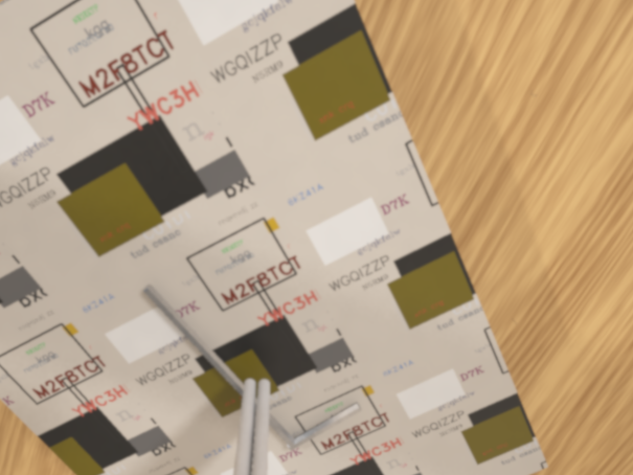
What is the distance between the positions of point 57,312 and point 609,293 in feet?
0.675

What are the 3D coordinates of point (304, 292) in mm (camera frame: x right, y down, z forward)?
(-4, 18, 162)

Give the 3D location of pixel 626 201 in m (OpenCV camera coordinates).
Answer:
(0.112, -0.013, 0.191)

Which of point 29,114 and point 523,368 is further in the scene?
point 523,368

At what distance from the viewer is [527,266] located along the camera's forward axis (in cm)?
19.7

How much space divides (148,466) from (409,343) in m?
0.107

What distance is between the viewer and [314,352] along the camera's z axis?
172 mm

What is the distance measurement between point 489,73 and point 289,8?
0.239 ft

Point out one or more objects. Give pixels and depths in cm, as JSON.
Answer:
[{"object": "hex key", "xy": [238, 383], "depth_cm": 16.9}, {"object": "book", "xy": [194, 201], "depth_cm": 14.4}]

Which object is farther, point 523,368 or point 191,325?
point 523,368

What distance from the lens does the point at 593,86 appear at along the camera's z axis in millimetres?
172

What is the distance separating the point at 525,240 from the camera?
0.192 metres

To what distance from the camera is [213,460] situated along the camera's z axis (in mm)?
185

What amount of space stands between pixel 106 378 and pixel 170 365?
2.2cm

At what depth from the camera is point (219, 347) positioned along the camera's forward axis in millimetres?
166

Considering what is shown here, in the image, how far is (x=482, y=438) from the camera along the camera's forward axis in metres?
0.199

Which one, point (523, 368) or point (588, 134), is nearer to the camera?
point (588, 134)

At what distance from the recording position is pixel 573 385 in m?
0.224
